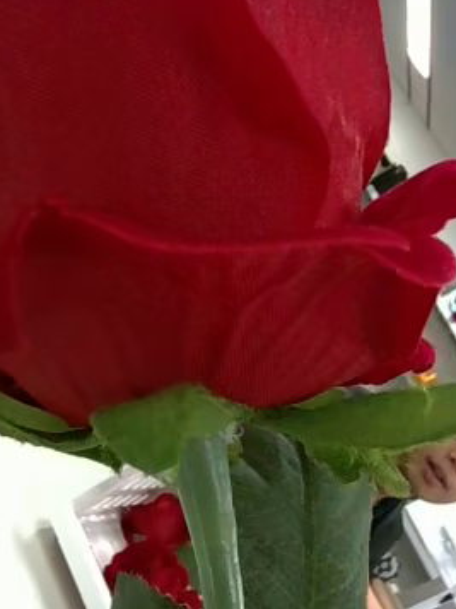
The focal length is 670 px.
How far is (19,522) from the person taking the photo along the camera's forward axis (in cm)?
56.6

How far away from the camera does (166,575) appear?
0.600 metres

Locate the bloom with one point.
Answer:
(113,122)

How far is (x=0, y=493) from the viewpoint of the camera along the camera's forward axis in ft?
1.848

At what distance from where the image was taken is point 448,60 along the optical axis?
509.2cm

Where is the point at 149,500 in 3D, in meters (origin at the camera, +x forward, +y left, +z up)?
(0.735, 0.088, -0.220)

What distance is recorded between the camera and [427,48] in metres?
5.316

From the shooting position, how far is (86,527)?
2.133ft

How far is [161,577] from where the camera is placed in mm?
592

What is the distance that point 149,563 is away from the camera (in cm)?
60.9
